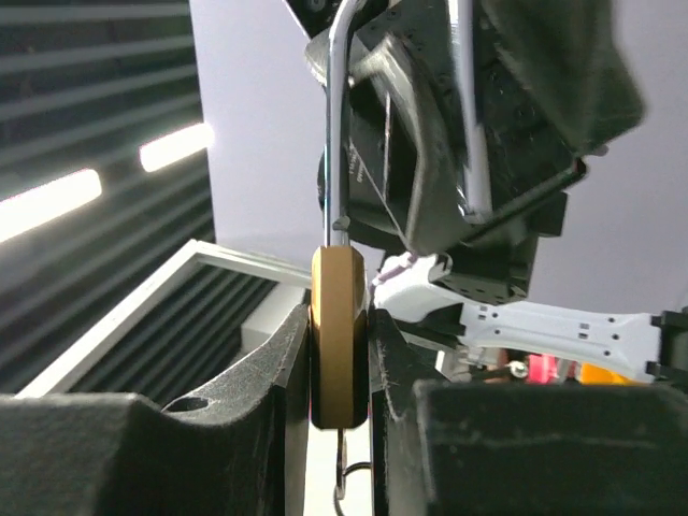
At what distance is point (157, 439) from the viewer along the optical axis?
0.044m

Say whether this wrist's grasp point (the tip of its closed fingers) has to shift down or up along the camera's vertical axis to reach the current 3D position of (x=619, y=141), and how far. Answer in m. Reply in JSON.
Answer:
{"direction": "up", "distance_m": 0.180}

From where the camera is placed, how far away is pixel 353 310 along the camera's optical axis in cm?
12.2

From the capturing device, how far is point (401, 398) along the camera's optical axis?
7.3cm

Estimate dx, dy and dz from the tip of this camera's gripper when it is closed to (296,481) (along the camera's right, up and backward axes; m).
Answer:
(-0.012, -0.034, 0.040)

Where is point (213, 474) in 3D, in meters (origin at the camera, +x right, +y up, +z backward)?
(-0.015, -0.025, -0.055)

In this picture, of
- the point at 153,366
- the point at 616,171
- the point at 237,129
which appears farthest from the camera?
the point at 153,366

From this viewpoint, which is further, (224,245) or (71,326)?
(71,326)

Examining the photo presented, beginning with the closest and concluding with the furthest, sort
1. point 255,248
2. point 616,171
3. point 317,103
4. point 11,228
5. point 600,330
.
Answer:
point 600,330
point 616,171
point 317,103
point 255,248
point 11,228

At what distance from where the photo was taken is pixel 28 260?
2488 millimetres

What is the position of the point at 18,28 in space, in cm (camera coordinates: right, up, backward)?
(-148.8, 105.1, -218.0)

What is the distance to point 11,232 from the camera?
7.751 feet

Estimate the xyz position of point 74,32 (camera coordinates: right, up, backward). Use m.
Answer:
(-1.378, 1.153, -2.425)

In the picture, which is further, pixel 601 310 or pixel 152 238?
pixel 152 238

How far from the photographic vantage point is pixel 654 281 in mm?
727

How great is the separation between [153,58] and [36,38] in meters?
0.742

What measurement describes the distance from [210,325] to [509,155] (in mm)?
3745

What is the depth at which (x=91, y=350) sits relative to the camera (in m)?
0.827

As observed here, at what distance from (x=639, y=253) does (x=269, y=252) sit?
67.4 centimetres

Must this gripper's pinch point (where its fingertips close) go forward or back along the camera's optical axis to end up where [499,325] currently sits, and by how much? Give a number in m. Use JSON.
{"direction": "forward", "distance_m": 0.356}

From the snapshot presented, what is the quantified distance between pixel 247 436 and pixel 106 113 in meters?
3.088

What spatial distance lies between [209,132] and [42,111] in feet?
6.685

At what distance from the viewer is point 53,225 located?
2568 millimetres

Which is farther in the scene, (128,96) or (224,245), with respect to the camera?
(128,96)

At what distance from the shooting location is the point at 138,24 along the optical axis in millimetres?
2759

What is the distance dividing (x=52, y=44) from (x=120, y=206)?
0.964 m

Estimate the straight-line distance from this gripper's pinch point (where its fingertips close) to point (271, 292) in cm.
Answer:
408.9
